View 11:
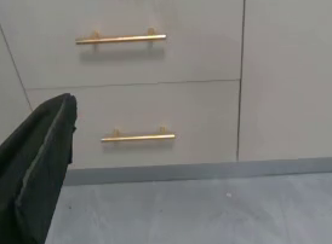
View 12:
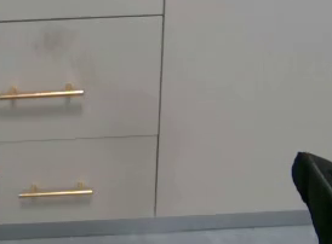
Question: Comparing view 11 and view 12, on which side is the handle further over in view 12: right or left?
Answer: left

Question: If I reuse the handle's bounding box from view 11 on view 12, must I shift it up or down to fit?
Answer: down

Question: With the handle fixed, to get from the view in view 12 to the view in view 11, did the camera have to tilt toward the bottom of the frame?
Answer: yes

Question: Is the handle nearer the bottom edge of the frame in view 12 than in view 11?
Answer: yes

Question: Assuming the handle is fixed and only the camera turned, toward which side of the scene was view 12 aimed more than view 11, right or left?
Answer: right

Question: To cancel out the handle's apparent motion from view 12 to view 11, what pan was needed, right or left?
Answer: right

